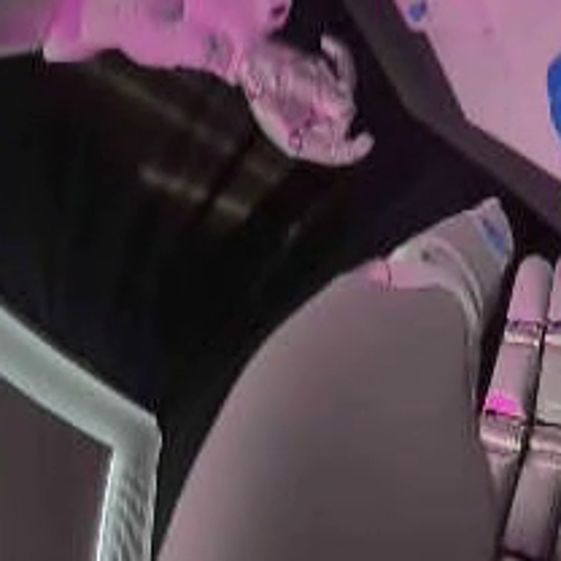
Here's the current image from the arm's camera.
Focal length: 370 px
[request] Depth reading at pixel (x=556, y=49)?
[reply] 0.5 ft, roughly.
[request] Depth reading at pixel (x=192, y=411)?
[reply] 4.7 ft, roughly.
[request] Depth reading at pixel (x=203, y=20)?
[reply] 1.2 ft, roughly.
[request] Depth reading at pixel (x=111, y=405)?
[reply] 5.6 ft, roughly.
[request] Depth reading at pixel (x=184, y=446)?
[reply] 4.6 ft, roughly.
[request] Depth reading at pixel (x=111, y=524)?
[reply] 4.4 ft, roughly.
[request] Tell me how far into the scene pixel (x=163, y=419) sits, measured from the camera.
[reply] Somewhere near 5.5 ft.
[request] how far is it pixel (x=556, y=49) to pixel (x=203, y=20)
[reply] It comes to 1.1 ft.
